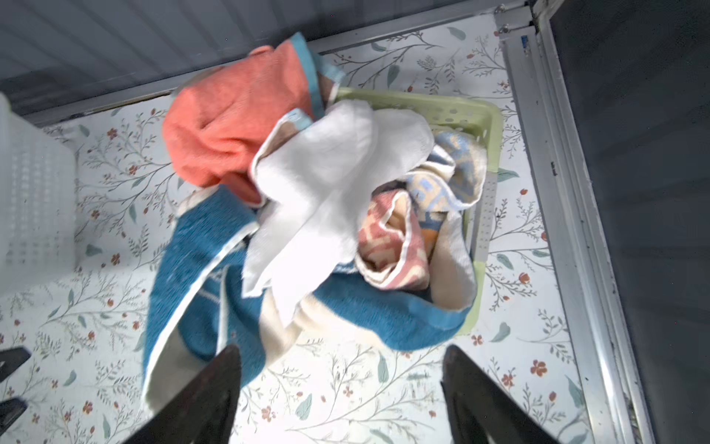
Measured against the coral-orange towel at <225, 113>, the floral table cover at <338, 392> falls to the right in the image.
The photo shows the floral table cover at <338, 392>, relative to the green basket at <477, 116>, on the left.
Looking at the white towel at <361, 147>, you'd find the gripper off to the left in this shot.
